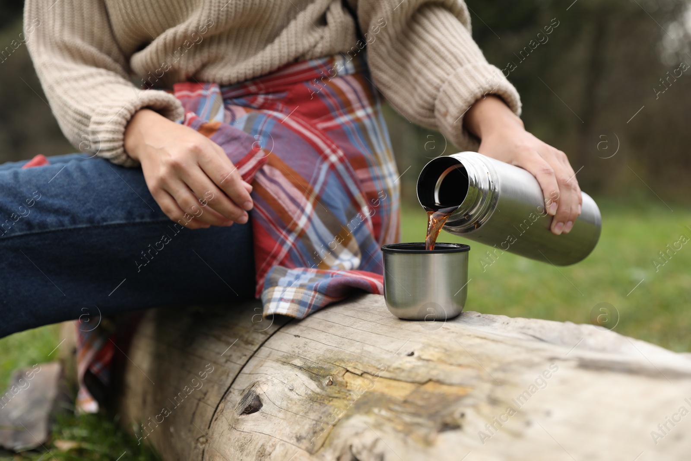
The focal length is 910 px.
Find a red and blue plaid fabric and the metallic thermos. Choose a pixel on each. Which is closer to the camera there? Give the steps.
Red and blue plaid fabric: pixel (299, 186), depth ≈ 78.3 cm
Metallic thermos: pixel (503, 208), depth ≈ 70.9 cm
Depths: 70.9 < 78.3
Answer: metallic thermos
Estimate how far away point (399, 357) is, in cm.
62.8
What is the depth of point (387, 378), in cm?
61.6
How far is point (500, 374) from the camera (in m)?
0.57
